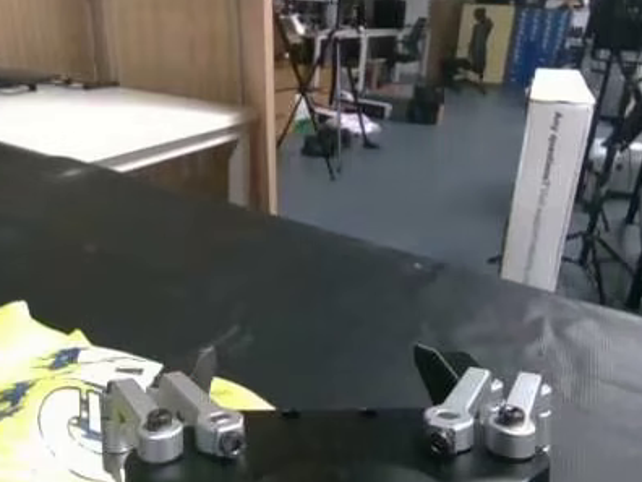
Find any bare worktop. Give the pixel, then the depth in cm. (420, 315), 47.9 cm
